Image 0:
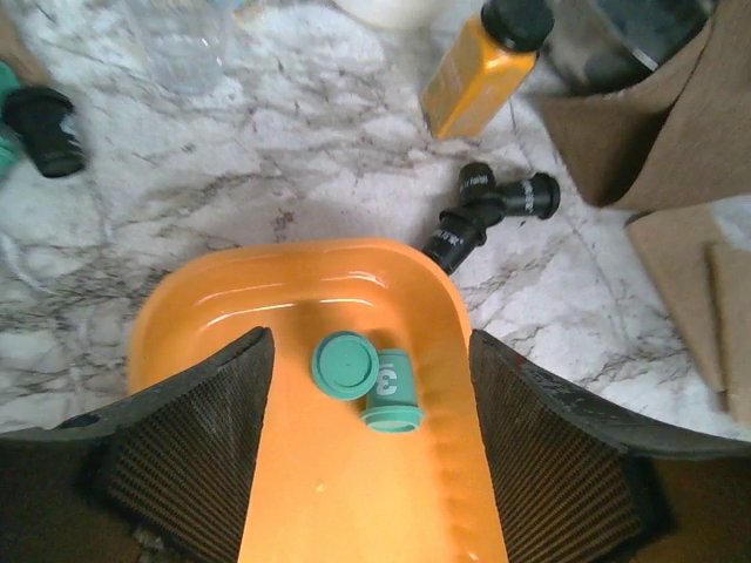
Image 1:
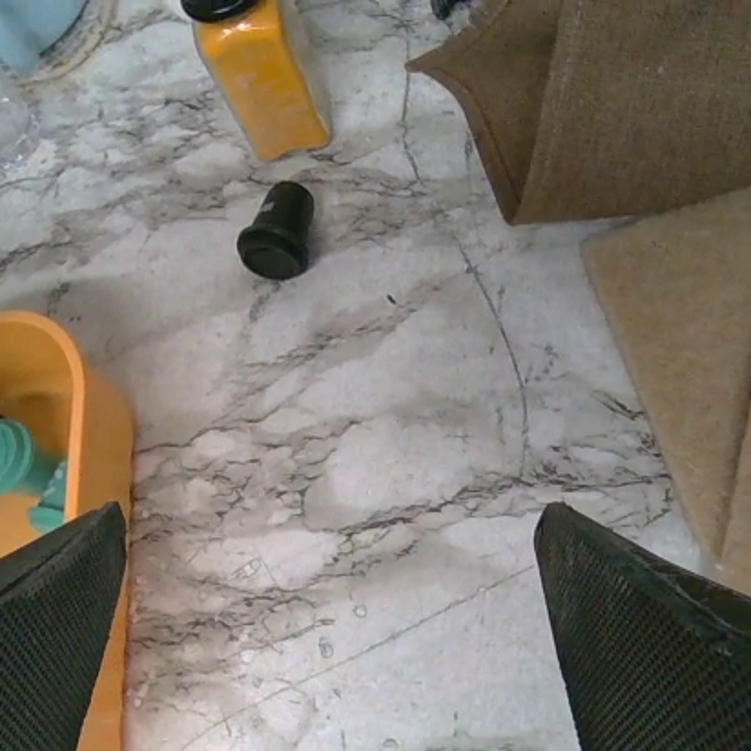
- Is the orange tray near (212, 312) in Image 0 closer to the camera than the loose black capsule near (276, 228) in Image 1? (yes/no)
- yes
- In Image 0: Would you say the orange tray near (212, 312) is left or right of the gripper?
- left
